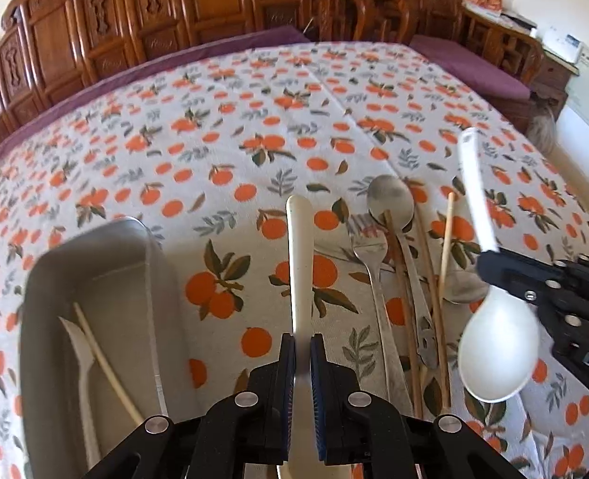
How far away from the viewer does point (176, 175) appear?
0.281 meters

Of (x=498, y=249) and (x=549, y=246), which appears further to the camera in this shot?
(x=549, y=246)

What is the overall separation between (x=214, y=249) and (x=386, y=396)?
0.166 metres

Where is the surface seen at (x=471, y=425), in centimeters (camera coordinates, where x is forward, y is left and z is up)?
(13.9, -12.0, -12.2)

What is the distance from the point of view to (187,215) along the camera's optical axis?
0.247m

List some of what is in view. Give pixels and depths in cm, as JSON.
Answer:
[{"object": "white fork", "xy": [84, 375], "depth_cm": 14.9}, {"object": "metal tray", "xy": [124, 252], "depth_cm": 20.0}, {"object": "metal spoon", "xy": [391, 200], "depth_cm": 24.0}, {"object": "metal fork", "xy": [374, 271], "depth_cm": 20.5}, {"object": "light chopstick", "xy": [446, 242], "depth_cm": 21.7}, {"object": "orange-print tablecloth", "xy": [218, 148], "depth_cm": 30.2}]

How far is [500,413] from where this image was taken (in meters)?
0.139

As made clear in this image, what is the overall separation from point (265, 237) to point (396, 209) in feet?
0.370

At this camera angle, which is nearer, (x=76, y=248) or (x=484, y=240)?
(x=484, y=240)

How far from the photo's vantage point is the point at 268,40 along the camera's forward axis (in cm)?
85.2

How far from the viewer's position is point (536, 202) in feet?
0.844

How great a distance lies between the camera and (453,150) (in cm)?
30.1

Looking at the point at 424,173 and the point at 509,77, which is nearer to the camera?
the point at 424,173

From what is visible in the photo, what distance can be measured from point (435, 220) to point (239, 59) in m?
0.469

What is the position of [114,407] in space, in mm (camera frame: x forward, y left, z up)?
(150, 130, -114)

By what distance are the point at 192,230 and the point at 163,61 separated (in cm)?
96.3

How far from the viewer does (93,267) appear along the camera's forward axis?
0.653 feet

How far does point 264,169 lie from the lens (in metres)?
0.277
